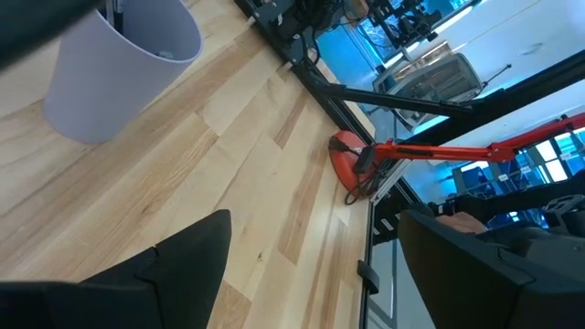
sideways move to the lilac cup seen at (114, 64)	left by 12.6 centimeters
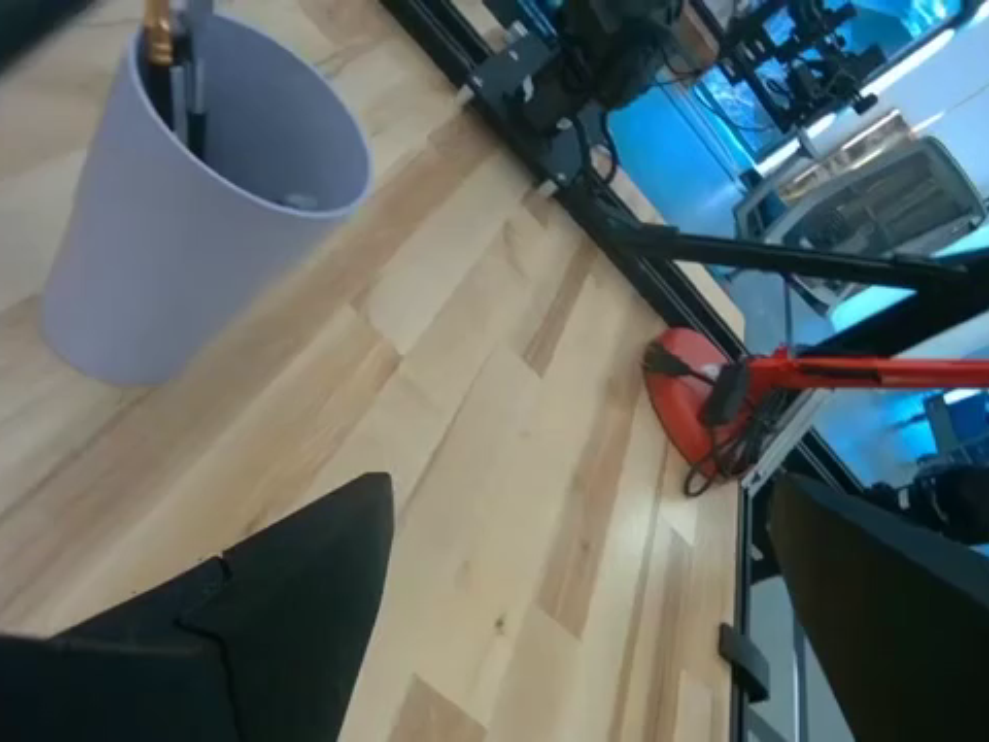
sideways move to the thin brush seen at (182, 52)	left by 11.7 centimeters
